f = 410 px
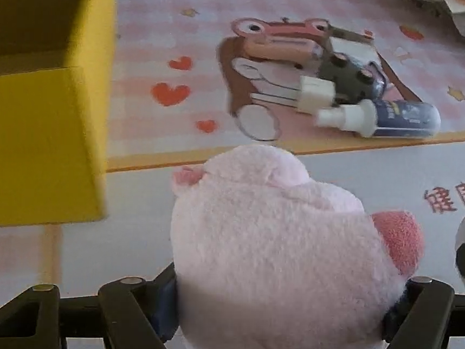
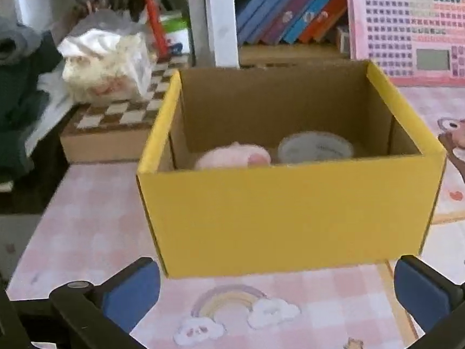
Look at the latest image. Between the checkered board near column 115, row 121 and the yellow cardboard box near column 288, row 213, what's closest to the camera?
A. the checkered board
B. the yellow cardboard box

B

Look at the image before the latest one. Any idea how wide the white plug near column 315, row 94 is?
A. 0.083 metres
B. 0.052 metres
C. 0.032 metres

C

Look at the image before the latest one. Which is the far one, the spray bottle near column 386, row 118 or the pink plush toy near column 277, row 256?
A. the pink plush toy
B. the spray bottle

B

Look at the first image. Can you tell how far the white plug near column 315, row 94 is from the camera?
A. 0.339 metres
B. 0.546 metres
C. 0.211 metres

A

